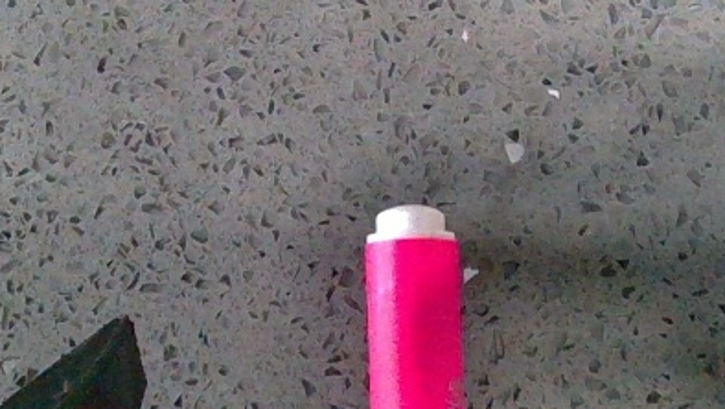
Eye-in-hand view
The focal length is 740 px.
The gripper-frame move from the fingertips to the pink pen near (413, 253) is 0.0 inches left, 0.0 inches up and 0.8 inches forward.
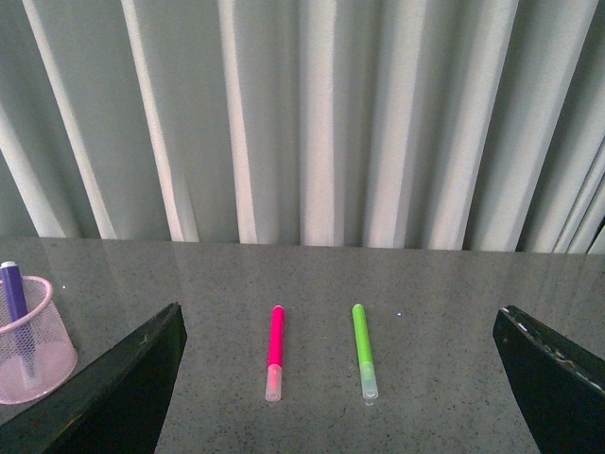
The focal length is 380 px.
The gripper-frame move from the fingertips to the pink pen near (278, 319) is 1.6 inches left, 10.4 inches down and 11.0 inches forward.
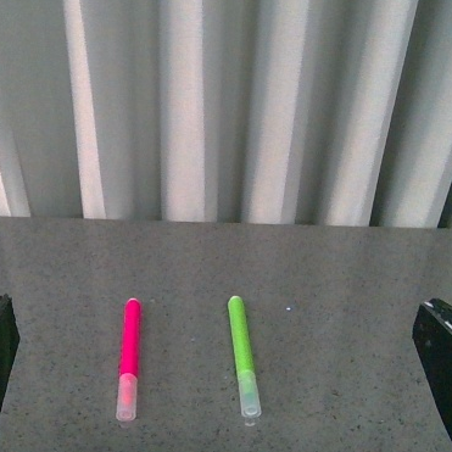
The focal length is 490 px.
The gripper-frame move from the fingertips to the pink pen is 1.7 inches left, 10.4 inches down and 9.6 inches forward.
